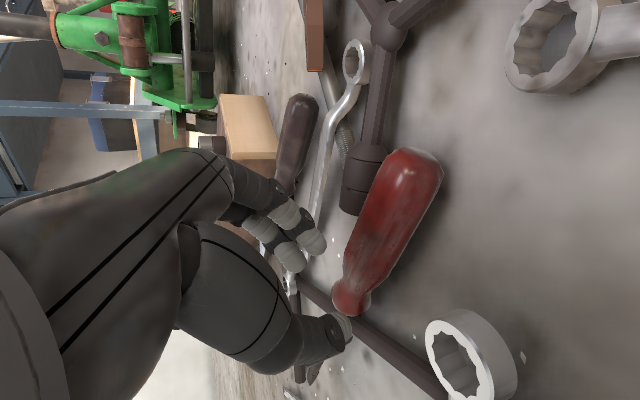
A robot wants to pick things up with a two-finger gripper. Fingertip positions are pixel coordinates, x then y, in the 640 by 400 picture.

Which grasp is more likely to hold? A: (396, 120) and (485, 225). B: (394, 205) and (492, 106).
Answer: A

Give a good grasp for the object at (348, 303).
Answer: [[403, 144], [467, 191]]

